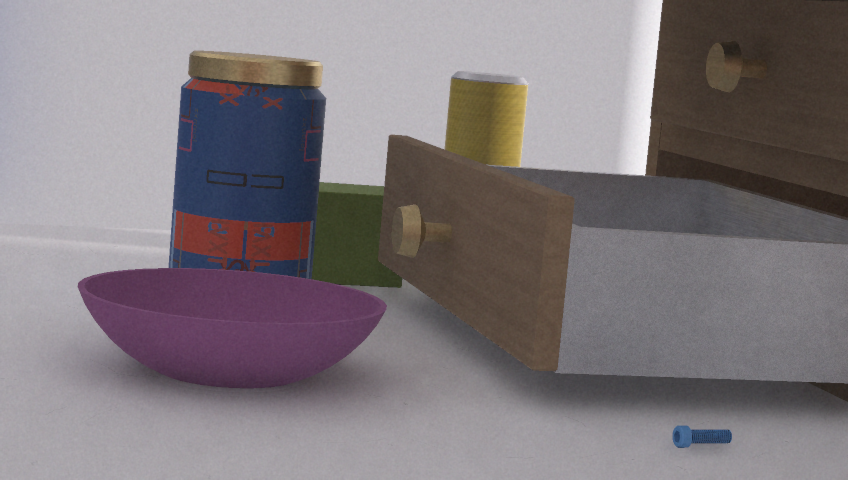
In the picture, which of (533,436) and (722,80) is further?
(722,80)

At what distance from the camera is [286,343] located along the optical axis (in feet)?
2.39

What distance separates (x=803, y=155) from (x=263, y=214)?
11.37 inches

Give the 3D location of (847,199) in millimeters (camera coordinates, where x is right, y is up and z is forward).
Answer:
(279, 27, 1136)

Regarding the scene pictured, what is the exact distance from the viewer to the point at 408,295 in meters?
1.05

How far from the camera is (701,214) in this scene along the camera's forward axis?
108.9 cm

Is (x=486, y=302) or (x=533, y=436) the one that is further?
(x=486, y=302)

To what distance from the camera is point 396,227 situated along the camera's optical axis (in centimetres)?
89.7

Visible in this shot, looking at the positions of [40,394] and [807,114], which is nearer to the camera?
[40,394]

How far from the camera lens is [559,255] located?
0.76 metres

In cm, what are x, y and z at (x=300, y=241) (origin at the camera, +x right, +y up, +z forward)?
(-6.8, -0.1, 94.8)

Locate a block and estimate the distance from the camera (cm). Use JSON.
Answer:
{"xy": [350, 236], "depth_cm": 106.6}

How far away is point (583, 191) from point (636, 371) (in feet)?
1.00

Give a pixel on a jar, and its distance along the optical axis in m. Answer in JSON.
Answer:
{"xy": [248, 164], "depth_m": 0.925}

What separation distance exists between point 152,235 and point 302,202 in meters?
0.30

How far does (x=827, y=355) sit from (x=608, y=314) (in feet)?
0.36

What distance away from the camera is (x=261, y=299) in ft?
2.78

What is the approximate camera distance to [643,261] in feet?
2.52

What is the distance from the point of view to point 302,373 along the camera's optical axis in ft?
2.48
